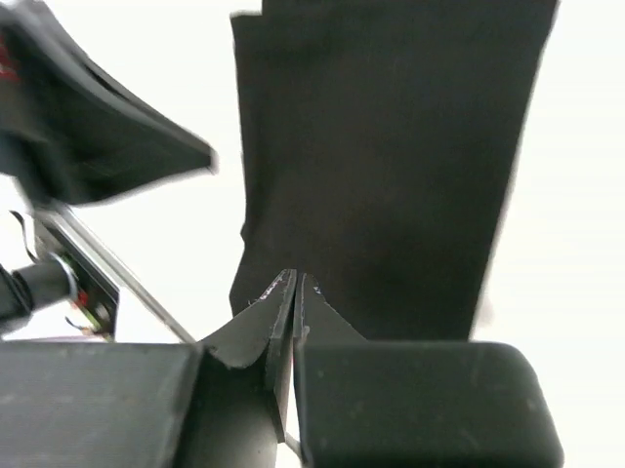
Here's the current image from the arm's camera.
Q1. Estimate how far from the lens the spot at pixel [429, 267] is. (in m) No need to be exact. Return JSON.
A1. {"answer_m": 0.21}

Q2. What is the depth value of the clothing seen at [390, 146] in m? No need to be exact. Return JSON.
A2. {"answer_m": 0.21}

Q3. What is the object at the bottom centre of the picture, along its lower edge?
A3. A pair of dark gripper fingers

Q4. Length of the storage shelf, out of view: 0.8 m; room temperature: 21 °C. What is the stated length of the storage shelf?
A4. The stated length of the storage shelf is 0.8 m.

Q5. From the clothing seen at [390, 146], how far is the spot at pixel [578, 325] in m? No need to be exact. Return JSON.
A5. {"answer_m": 0.13}

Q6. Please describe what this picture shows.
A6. A dark piece of fabric lies on a bright white surface beneath a pair of dark gripper fingers, with another blurry dark mechanical part at the left and some equipment with cables at the lower left.

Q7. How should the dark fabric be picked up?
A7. Pinch an edge and lift gently

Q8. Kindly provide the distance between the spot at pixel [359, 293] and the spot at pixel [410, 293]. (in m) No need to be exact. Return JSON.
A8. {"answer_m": 0.03}

